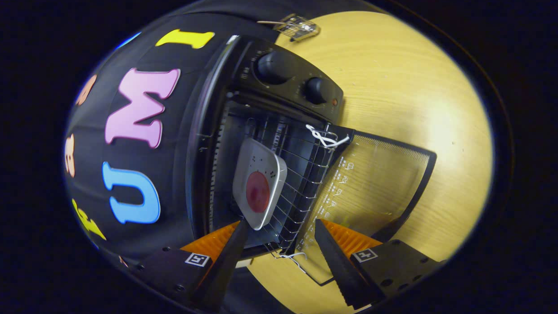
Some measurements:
**Question:** The point at (x=176, y=217) closer than 83 centimetres to the lens? Return JSON.
**Answer:** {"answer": true}

**Question:** Let me check the distance from the point at (x=271, y=193) to the point at (x=316, y=76). I need it in cm. Return JSON.
**Answer:** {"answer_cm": 18.0}

**Question:** how far apart the point at (x=376, y=93) and the point at (x=256, y=180)
I need it in cm. Return JSON.
**Answer:** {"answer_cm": 25.5}

**Question:** Which is nearer in depth, the point at (x=256, y=180) or the point at (x=316, y=76)? Return JSON.
**Answer:** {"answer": "point at (x=316, y=76)"}

